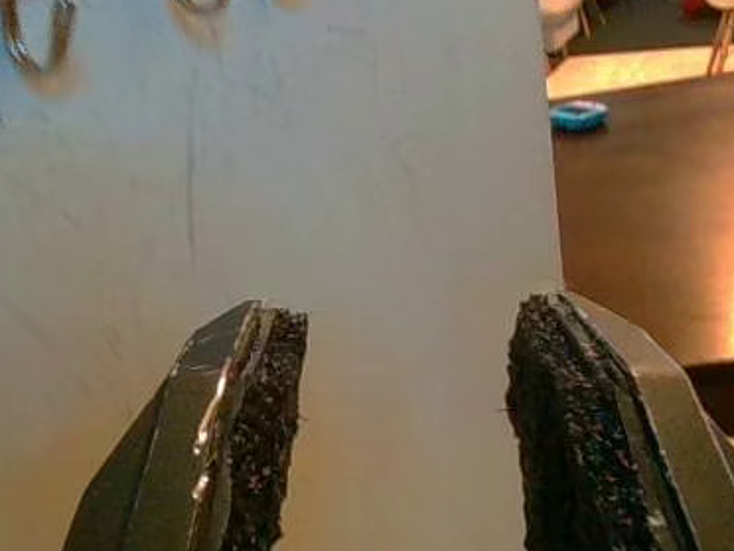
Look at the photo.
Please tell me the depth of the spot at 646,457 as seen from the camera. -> It's roughly 76 mm from the lens.
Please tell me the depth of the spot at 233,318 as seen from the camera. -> It's roughly 100 mm from the lens.
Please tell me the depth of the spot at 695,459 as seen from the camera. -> It's roughly 76 mm from the lens.
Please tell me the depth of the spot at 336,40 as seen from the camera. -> It's roughly 229 mm from the lens.
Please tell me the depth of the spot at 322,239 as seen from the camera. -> It's roughly 232 mm from the lens.
